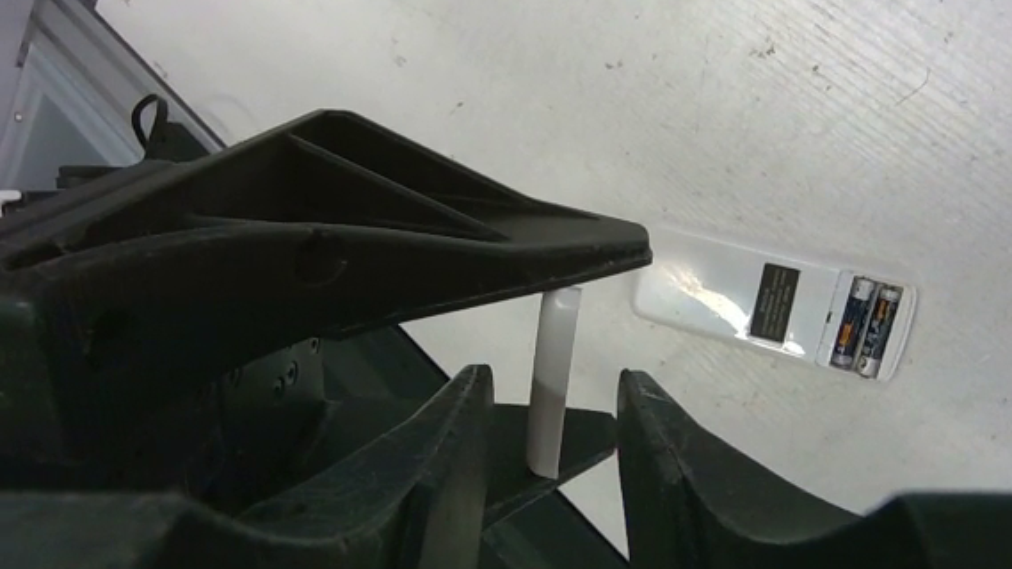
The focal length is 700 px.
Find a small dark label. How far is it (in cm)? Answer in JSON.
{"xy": [779, 280], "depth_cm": 34.1}
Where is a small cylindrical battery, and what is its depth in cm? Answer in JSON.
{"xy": [859, 301], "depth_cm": 33.3}
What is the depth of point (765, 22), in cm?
34.0
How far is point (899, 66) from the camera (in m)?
0.317
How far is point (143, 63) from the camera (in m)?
0.550
